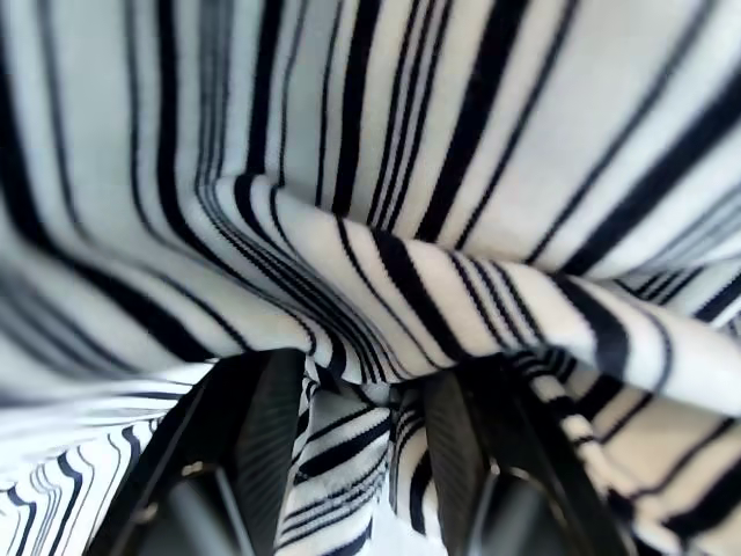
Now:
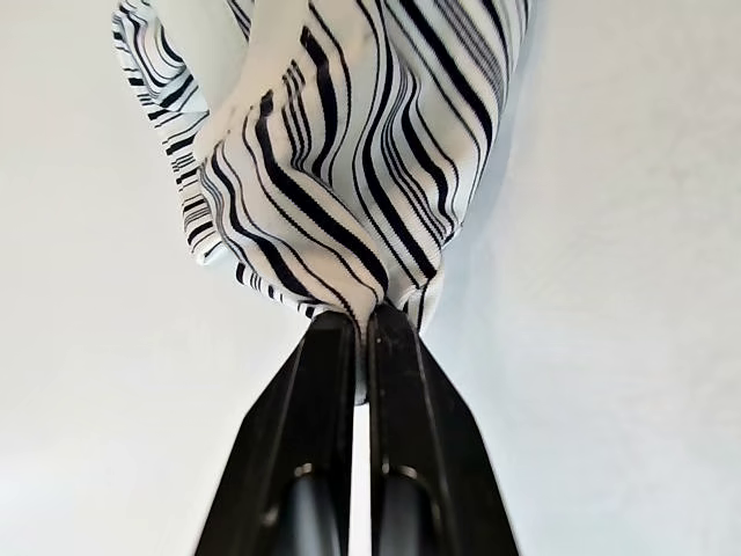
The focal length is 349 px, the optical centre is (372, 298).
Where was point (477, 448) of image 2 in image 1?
on the gripper
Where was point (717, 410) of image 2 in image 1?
out of view
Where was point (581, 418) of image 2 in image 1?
out of view
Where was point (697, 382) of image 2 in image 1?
out of view
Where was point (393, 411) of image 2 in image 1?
on the gripper
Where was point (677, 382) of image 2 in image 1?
out of view
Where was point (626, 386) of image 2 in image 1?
out of view
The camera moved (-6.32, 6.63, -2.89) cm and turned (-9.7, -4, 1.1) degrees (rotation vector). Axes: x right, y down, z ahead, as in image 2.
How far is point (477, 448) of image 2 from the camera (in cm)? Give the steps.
Match in image 1: it moves with the camera, so can't triangulate
Estimated depth ≈ 5.6 cm
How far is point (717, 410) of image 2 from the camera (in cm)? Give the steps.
Match in image 1: out of view, so can't triangulate
Estimated depth ≈ 9.4 cm
